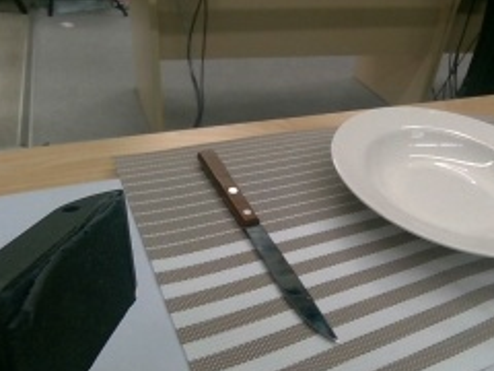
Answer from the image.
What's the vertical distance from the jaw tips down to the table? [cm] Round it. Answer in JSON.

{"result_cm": 15}

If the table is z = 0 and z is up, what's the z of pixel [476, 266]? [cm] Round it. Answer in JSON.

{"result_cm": 0}

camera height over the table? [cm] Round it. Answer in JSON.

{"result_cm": 22}

